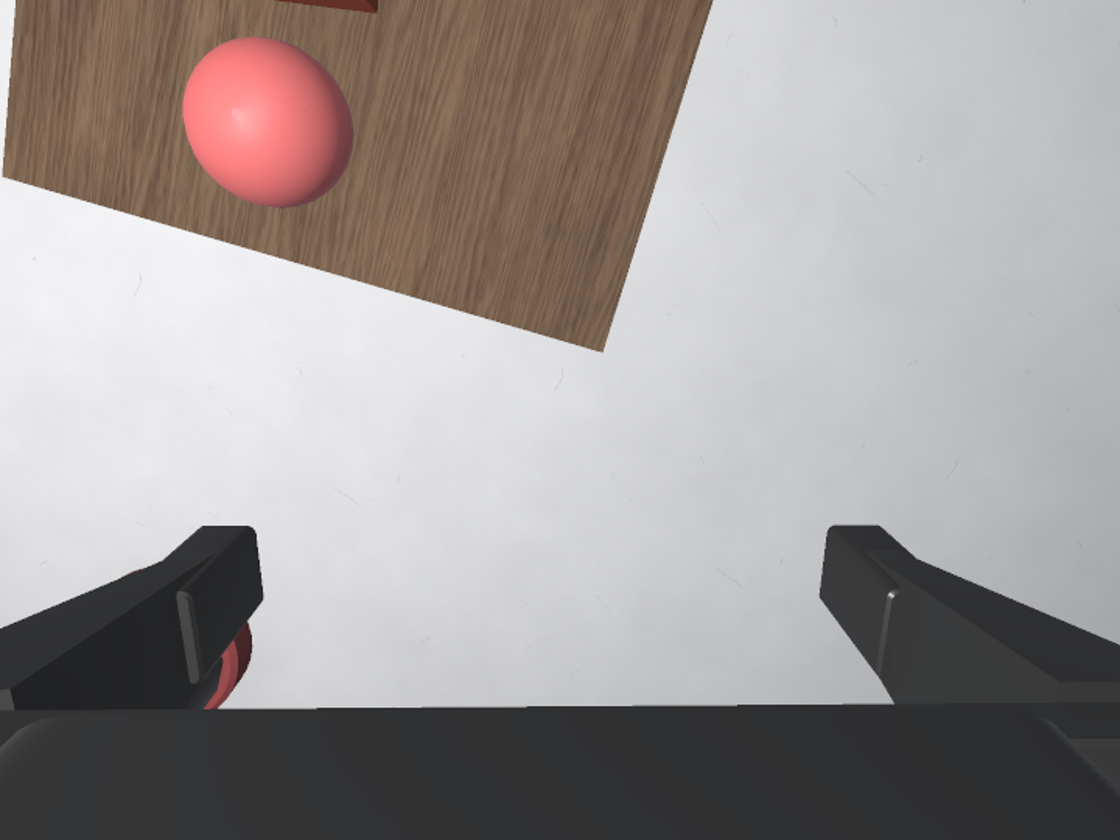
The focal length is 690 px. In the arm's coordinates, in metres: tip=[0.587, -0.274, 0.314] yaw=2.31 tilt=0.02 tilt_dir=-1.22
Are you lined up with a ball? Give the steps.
Ball: at (268, 122)
Where the gripper would land: (555, 346)
Gap right in the image ≈ -0.110 m
Gap up in the image ≈ 0.096 m
Image right, in the arm's axes = (cos(yaw), sin(yaw)) = (cos(2.31), sin(2.31)) = (-0.674, 0.739)
Image up, in the arm's axes = (-sin(yaw), cos(yaw)) = (-0.739, -0.674)
Move = gap right × image right + gap up × image up = -0.110 × (-0.674, 0.739) + 0.096 × (-0.739, -0.674) = (0.003, -0.146) m
Target = tip + move = (0.587, -0.274) + (0.003, -0.146) = (0.590, -0.420) m
Distance to move = √(0.003² + (-0.146)²) = 0.146 m
Lined up (within 0.02 m)? 0.146 ≥ 0.02, so no
